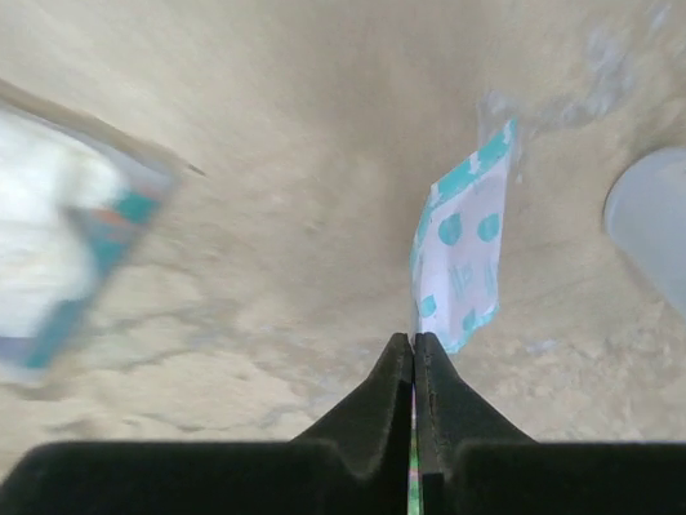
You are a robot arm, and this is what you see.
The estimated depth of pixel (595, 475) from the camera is 3.0cm.
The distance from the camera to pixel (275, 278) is 20.6cm.
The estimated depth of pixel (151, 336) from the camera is 21.2cm.
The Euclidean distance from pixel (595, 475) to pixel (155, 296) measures 18.9cm.
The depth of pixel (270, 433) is 25.6cm.
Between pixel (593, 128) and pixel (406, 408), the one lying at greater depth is pixel (593, 128).
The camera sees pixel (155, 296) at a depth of 20.2cm.
